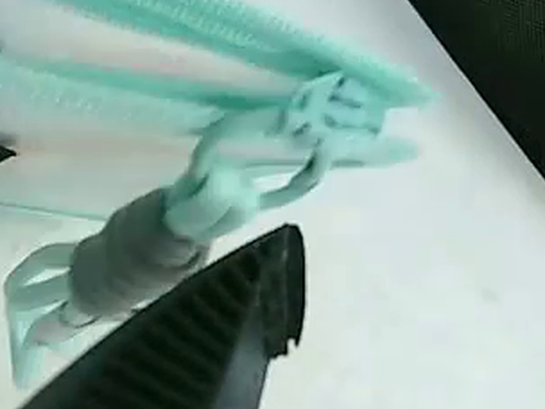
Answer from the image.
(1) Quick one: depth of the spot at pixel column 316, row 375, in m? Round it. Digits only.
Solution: 0.37
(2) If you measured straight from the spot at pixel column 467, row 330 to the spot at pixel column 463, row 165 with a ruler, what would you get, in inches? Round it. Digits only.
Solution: 4
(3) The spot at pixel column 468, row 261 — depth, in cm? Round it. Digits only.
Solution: 46
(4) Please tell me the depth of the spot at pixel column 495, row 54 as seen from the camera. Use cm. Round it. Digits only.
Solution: 70
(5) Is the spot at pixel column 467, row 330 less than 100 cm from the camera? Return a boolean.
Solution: true
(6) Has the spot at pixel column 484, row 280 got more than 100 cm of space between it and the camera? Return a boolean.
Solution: false
